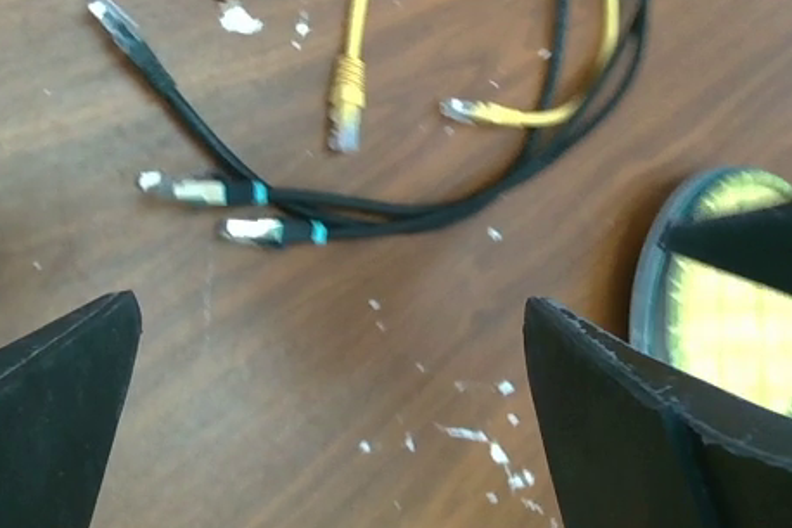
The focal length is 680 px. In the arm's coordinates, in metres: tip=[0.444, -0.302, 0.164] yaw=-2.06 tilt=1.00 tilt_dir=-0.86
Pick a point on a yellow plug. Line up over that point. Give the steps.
Yellow plug: at (348, 83)
Where the gripper would land: (167, 277)
Offset right in the image ≈ 0.078 m
Offset up in the image ≈ 0.087 m
Image right, in the arm's axes = (cos(yaw), sin(yaw)) = (cos(-2.06), sin(-2.06)) = (-0.470, -0.883)
Image up, in the arm's axes = (-sin(yaw), cos(yaw)) = (0.883, -0.470)
Move = offset right × image right + offset up × image up = 0.078 × (-0.470, -0.883) + 0.087 × (0.883, -0.470) = (0.040, -0.110) m
New position = tip + move = (0.444, -0.302) + (0.040, -0.110) = (0.484, -0.412) m
Distance to move = √(0.040² + (-0.110)²) = 0.117 m
Lined up before moving (within 0.02 m)? 0.117 ≥ 0.02, so no
